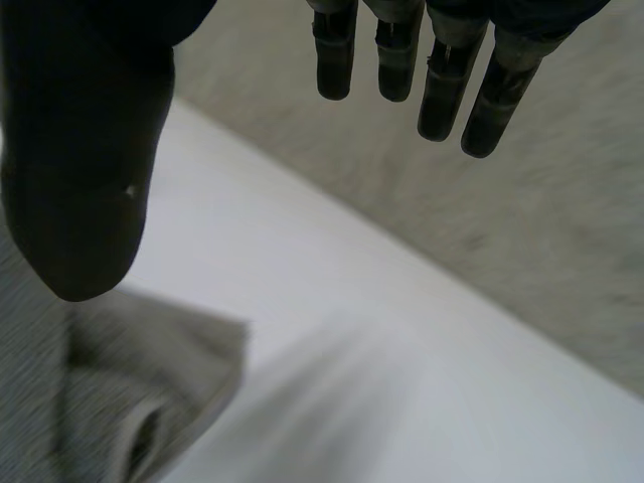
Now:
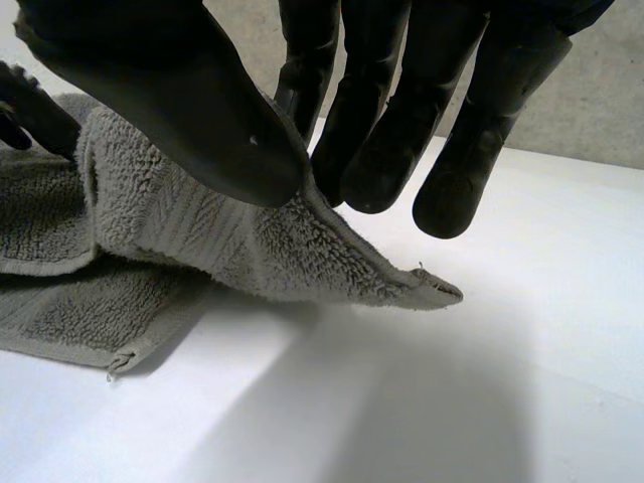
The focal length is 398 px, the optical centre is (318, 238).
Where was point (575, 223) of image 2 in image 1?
[453, 421]
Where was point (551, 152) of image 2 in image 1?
[488, 296]
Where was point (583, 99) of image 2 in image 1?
[529, 262]
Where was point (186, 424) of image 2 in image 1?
out of view
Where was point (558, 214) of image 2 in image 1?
[446, 402]
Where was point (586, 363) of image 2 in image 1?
out of view
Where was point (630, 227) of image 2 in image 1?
[501, 440]
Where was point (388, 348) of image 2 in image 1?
out of view
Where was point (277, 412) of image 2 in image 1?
out of view
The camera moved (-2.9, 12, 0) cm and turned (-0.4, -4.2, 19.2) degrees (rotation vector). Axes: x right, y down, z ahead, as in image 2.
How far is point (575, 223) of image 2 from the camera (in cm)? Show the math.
Same point in image 1: (453, 421)
Lens distortion: small
With the camera's turn undone = (453, 421) rotated by (0.4, 4.2, -19.2) degrees = (540, 363)
Parallax in y = 363 − 223 = 140 px
Pixels from centre = 363 − 238 = 125 px
Depth = (focal length × move down − pixels from centre × move ahead) / parallax = (398 × 12 − 125 × 0) / 140 = (4776 − 0) / 140 = 4776 / 140 = 34.1 cm
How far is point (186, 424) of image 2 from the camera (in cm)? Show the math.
Same point in image 1: out of view, so can't triangulate
Depth by eye ≈ 13.8 cm
